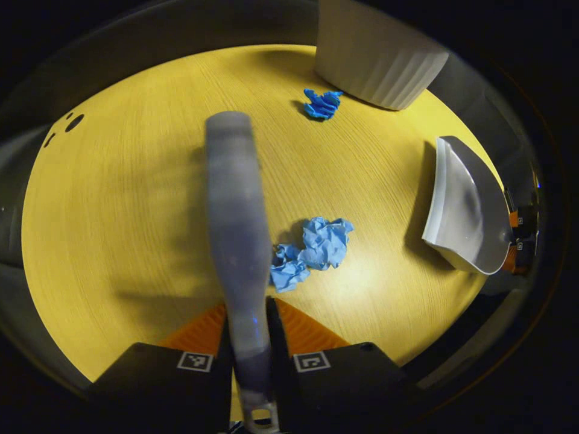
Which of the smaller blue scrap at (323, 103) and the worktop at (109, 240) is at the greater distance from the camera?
smaller blue scrap
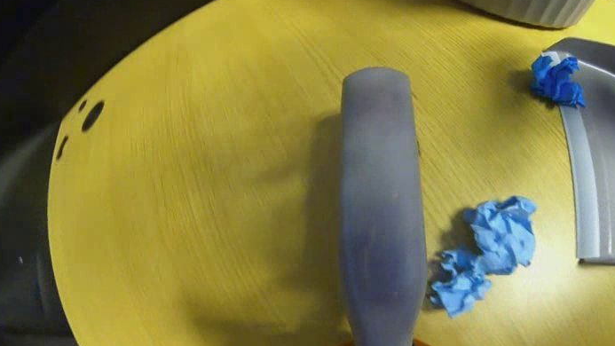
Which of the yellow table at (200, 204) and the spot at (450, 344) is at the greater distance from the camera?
yellow table at (200, 204)
